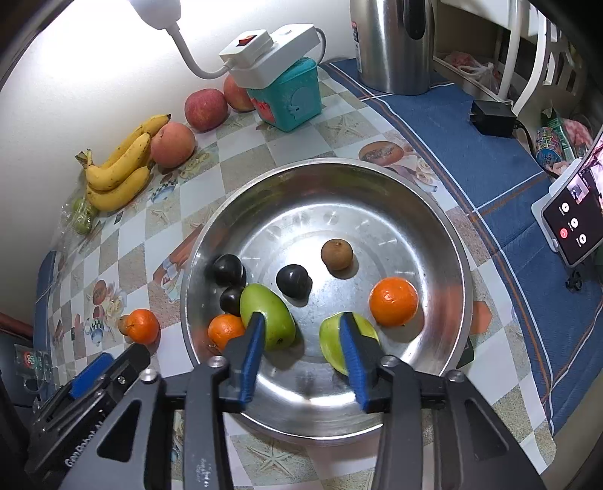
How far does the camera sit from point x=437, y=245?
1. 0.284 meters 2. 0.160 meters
2

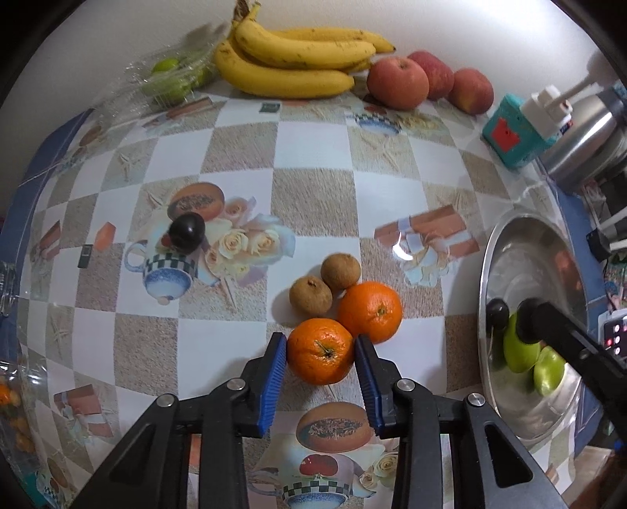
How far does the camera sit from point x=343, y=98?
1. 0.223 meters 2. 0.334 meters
1

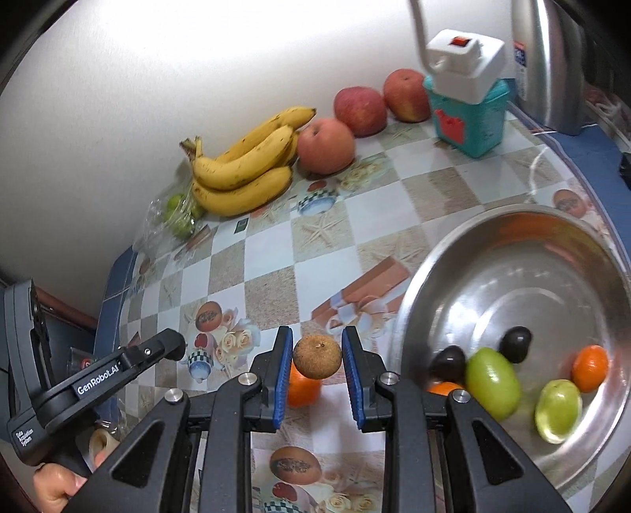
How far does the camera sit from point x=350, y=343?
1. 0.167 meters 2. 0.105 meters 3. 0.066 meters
2

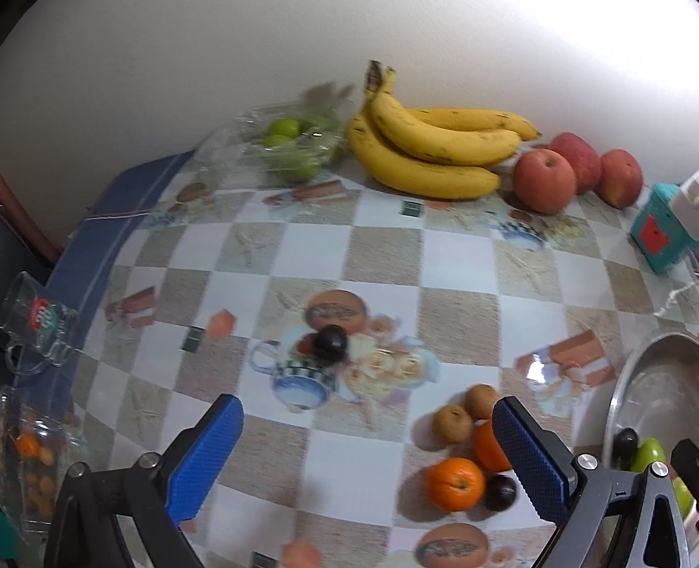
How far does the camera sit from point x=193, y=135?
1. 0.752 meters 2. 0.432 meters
2

